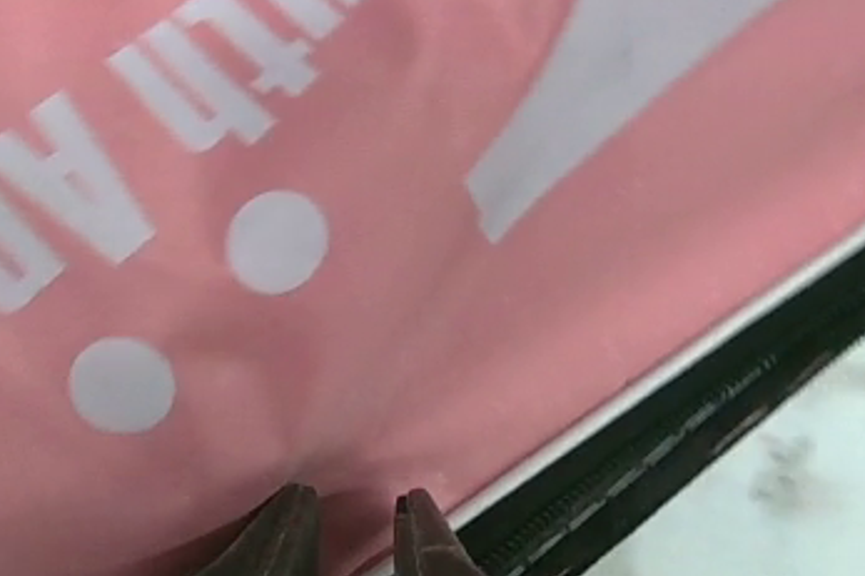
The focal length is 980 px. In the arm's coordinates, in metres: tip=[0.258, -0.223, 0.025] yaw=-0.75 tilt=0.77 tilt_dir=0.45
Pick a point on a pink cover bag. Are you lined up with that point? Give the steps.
Pink cover bag: pixel (98, 163)
Going straight down, the gripper lands at: (339, 497)
Gap right in the picture: about -0.034 m
Gap up in the picture: about 0.051 m
Picture right, in the arm's axes = (cos(yaw), sin(yaw)) = (cos(-0.75), sin(-0.75)) = (0.732, -0.682)
Picture up, in the arm's axes = (-sin(yaw), cos(yaw)) = (0.682, 0.732)
Move = gap right * picture right + gap up * picture up = -0.034 * (0.732, -0.682) + 0.051 * (0.682, 0.732) = (0.010, 0.061) m
Goal = tip + move = (0.258, -0.223) + (0.010, 0.061) = (0.268, -0.162) m
Distance to move = sqrt(0.010^2 + 0.061^2) = 0.062 m
Lined up (within 0.02 m)? 0.062 >= 0.02, so no
